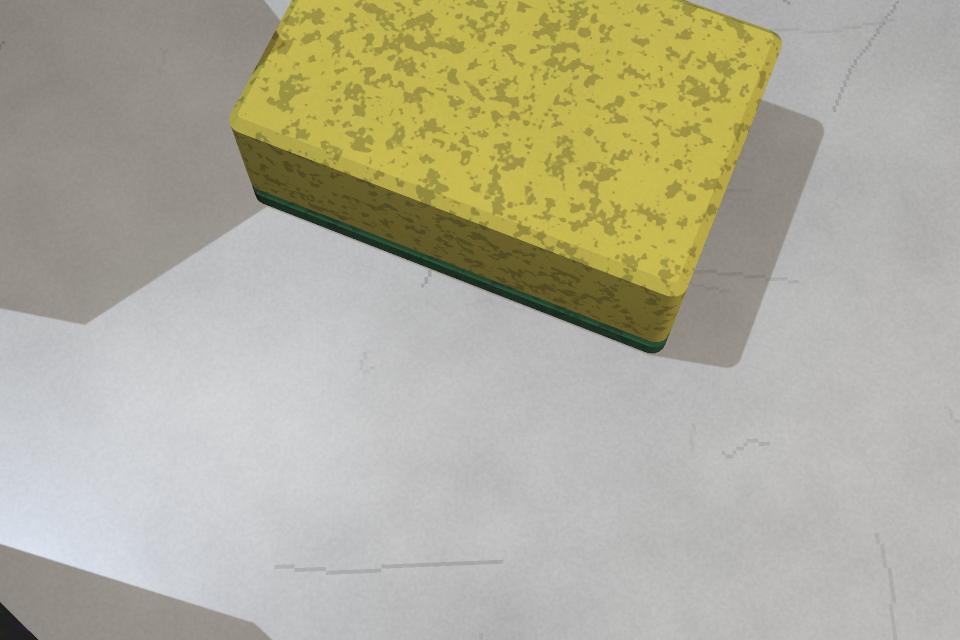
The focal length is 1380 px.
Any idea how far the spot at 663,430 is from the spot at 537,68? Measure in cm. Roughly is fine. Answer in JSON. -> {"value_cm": 8}
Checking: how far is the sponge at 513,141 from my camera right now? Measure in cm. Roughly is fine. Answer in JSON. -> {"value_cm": 26}
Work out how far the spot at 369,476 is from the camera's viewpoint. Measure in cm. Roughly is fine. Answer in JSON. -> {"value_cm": 27}
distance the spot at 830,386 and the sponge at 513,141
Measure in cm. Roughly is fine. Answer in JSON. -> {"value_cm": 8}
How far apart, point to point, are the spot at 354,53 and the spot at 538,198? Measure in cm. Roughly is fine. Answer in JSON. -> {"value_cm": 5}
